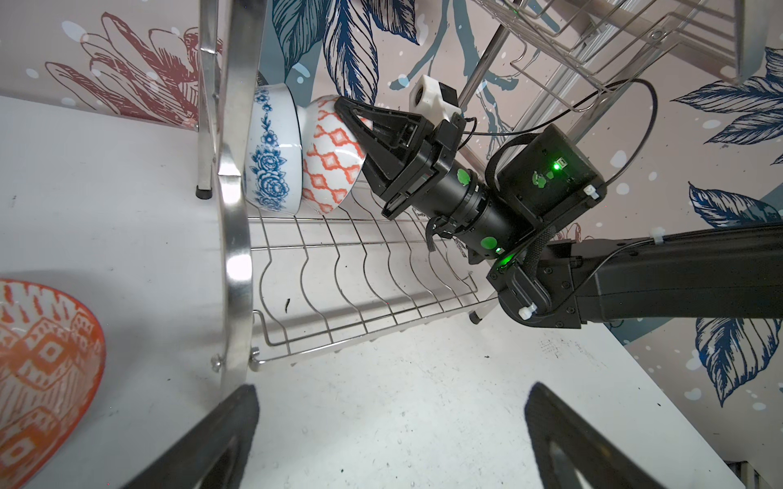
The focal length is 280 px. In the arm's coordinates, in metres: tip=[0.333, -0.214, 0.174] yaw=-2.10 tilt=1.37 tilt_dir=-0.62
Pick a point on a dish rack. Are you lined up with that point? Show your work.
Dish rack: pixel (349, 280)
Going straight down, the gripper lands: below the picture
Gap right in the picture ≈ 0.025 m
Gap up in the picture ≈ 0.192 m
Picture right, in the arm's axes = (cos(yaw), sin(yaw)) = (cos(-2.10), sin(-2.10)) = (-0.505, -0.863)
Picture up, in the arm's axes = (-sin(yaw), cos(yaw)) = (0.863, -0.505)
Move = gap right · picture right + gap up · picture up = 0.025 · (-0.505, -0.863) + 0.192 · (0.863, -0.505) = (0.153, -0.119) m
Target = tip + move = (0.333, -0.214) + (0.153, -0.119) = (0.486, -0.333) m
Distance to move = √(0.153² + (-0.119)²) = 0.194 m
Lined up (within 0.02 m)? 0.194 ≥ 0.02, so no
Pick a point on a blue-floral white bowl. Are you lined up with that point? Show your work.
Blue-floral white bowl: pixel (273, 160)
Going straight down, the gripper lands: below the picture
Gap right in the picture ≈ -0.085 m
Gap up in the picture ≈ 0.171 m
Picture right, in the arm's axes = (cos(yaw), sin(yaw)) = (cos(-2.10), sin(-2.10)) = (-0.505, -0.863)
Picture up, in the arm's axes = (-sin(yaw), cos(yaw)) = (0.863, -0.505)
Move = gap right · picture right + gap up · picture up = -0.085 · (-0.505, -0.863) + 0.171 · (0.863, -0.505) = (0.190, -0.013) m
Target = tip + move = (0.333, -0.214) + (0.190, -0.013) = (0.523, -0.227) m
Distance to move = √(0.190² + (-0.013)²) = 0.190 m
Lined up (within 0.02 m)? 0.190 ≥ 0.02, so no
